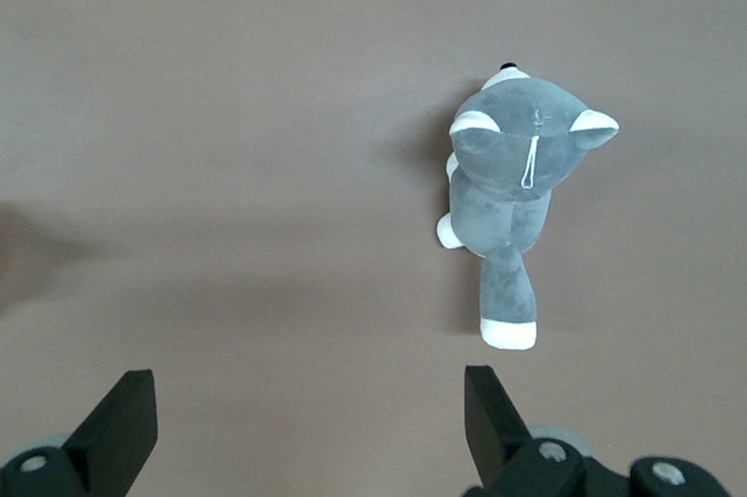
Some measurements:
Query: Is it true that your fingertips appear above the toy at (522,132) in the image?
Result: no
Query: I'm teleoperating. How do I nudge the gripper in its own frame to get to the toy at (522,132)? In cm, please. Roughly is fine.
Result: right: 16 centimeters, up: 7 centimeters, forward: 28 centimeters
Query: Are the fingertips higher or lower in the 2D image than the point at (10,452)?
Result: higher
